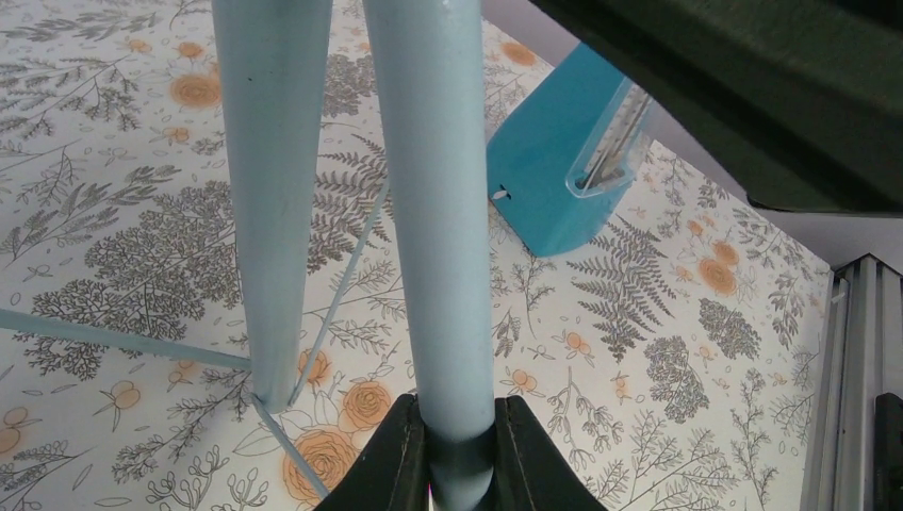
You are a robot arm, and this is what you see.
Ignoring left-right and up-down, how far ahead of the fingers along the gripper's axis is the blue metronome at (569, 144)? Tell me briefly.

Approx. 258 mm.

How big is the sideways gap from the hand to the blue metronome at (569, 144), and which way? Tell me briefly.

About 77 mm right, I think.

